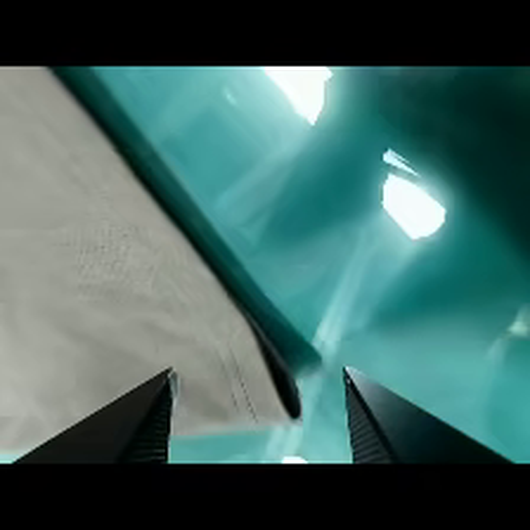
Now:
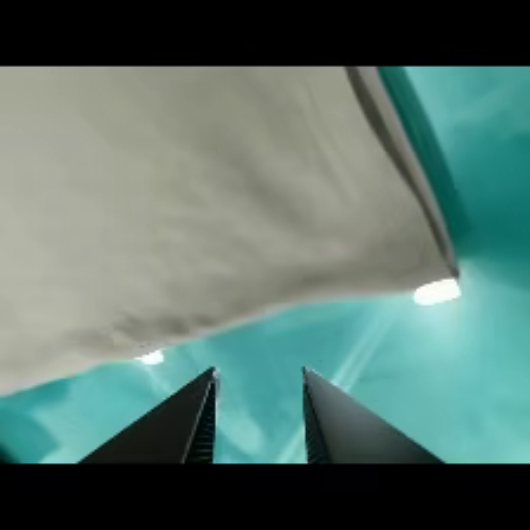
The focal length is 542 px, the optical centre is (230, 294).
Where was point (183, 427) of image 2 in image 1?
on the gripper
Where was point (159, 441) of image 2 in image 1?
on the gripper
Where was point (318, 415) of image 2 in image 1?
on the gripper
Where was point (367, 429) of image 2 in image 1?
on the gripper
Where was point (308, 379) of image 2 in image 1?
on the gripper
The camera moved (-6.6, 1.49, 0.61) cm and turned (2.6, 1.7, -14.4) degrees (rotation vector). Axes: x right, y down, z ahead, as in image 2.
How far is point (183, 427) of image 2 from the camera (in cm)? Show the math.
Same point in image 1: it moves with the camera, so can't triangulate
Depth ≈ 14.8 cm
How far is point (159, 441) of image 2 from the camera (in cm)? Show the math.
Same point in image 1: it moves with the camera, so can't triangulate
Depth ≈ 13.8 cm
